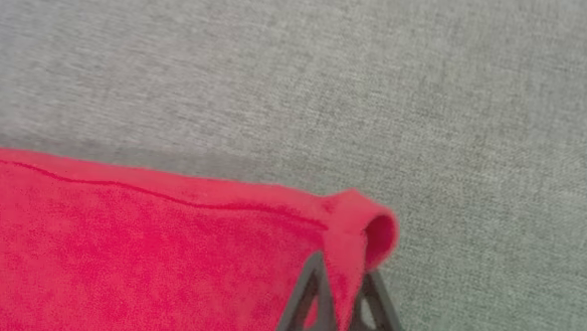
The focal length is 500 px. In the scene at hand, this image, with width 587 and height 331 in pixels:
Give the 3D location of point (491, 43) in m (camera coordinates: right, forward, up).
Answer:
(0.071, 0.174, 0.043)

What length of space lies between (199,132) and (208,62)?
28mm

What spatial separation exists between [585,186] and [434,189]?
0.05m

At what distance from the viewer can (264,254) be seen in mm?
141

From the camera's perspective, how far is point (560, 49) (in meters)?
0.17

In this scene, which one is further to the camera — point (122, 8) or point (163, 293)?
point (122, 8)

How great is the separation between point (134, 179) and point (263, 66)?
59 millimetres

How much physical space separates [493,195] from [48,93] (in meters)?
0.15

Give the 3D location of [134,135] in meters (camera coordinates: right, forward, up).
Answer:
(-0.053, 0.172, 0.010)

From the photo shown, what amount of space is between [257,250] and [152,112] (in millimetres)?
66

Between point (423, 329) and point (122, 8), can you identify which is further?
point (122, 8)

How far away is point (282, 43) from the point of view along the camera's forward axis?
18.1 cm

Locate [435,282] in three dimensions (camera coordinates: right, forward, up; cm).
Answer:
(4.2, 14.4, -3.5)

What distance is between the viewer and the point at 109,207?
154mm

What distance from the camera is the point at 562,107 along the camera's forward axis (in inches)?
6.34

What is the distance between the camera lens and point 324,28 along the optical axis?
18.3 centimetres

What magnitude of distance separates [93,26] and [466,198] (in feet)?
0.49

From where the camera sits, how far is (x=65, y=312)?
0.14m

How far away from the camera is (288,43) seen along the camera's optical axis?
0.594 ft

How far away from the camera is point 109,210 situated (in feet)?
0.51
